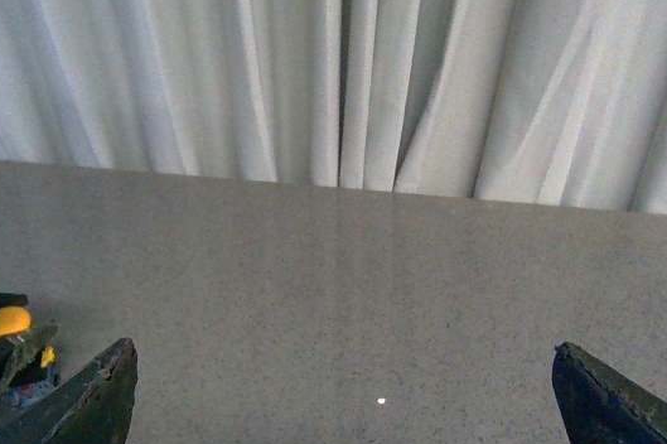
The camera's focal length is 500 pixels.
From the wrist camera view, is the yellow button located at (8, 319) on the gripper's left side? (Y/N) Y
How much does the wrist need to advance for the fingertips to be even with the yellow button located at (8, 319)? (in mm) about 192 millimetres
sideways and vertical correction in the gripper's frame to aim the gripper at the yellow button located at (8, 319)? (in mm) 211 millimetres left, then 146 millimetres down
